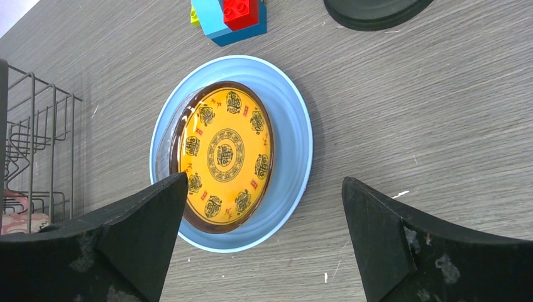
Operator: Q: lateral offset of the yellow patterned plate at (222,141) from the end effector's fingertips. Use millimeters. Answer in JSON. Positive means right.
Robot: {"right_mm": -45}
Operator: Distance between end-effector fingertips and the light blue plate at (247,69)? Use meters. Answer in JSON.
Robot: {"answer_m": 0.163}
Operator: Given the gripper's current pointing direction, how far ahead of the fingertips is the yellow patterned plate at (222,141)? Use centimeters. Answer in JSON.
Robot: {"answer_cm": 10.7}
